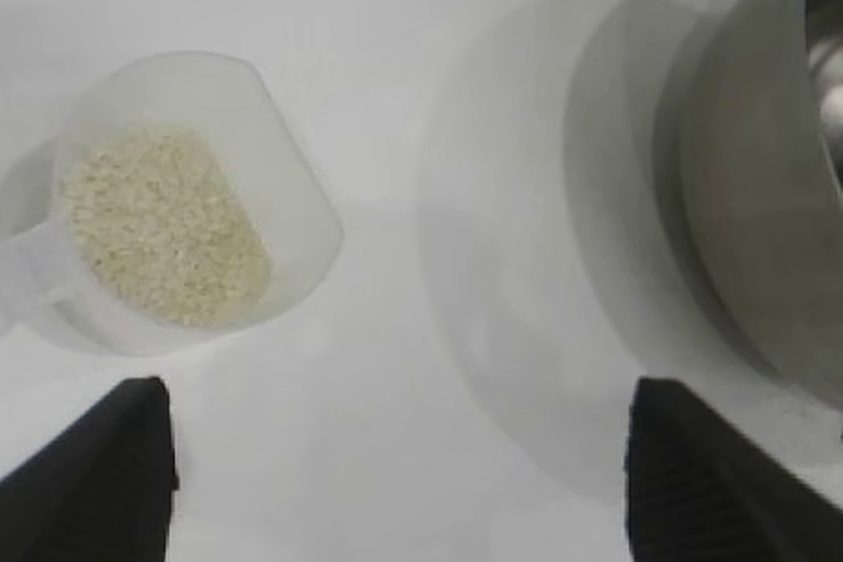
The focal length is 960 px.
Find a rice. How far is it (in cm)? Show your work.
Location: (166, 237)
Opposite edges: (113, 142), (214, 325)
Apparent size = sqrt((214 - 113)^2 + (325 - 142)^2) = 209 px
Actual size: about 5.7 cm
Distance = focal length * actual size / apparent size = 960 * 5.7 / 209 = 26.2 cm
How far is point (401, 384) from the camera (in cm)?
32.4
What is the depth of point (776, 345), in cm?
34.0
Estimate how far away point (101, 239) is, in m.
0.25
